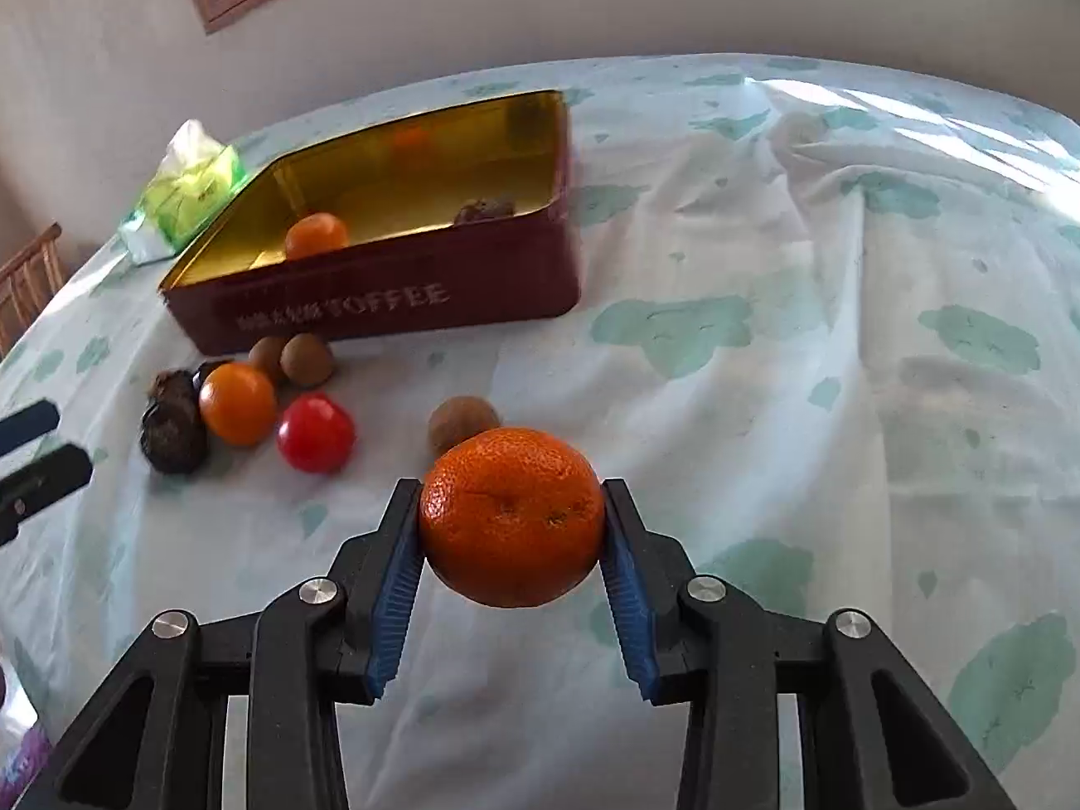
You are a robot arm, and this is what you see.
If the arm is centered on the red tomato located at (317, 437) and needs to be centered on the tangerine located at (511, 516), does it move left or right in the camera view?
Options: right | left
right
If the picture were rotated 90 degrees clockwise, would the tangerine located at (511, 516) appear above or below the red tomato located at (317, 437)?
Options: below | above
below
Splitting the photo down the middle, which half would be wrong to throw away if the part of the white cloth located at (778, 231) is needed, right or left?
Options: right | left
right
